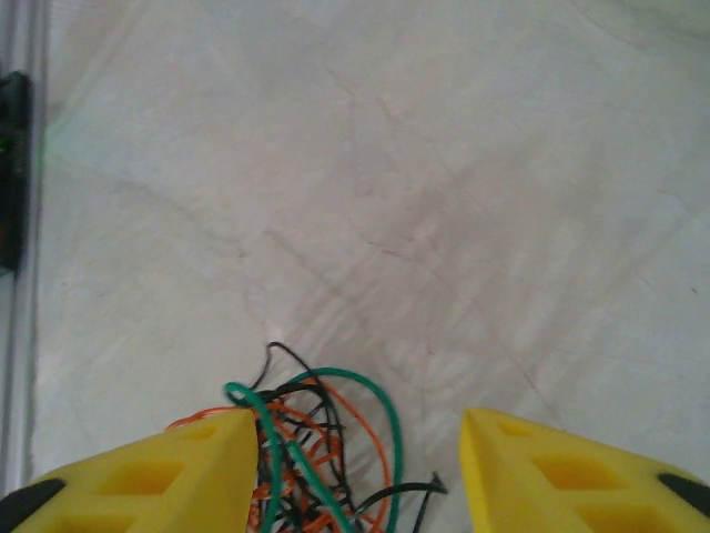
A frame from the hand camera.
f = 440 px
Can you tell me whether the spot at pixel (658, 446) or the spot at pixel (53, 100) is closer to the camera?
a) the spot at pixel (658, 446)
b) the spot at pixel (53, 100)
a

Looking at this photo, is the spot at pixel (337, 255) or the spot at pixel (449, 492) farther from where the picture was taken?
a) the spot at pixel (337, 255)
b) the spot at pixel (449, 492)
a

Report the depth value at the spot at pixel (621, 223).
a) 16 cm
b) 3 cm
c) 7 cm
a

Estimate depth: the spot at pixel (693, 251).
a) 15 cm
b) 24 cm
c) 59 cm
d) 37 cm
a

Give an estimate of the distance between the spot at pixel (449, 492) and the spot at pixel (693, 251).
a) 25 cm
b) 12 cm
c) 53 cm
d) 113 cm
b

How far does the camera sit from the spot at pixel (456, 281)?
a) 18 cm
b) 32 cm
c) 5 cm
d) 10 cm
a

